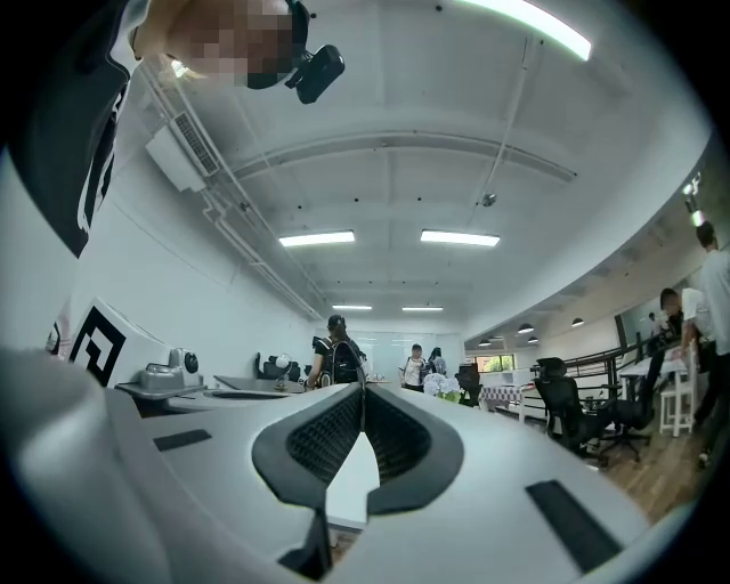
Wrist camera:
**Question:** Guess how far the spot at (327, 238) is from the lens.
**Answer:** around 8.1ft

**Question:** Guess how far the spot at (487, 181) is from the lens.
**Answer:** around 5.1ft

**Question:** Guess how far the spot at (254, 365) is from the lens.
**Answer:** around 11.3ft

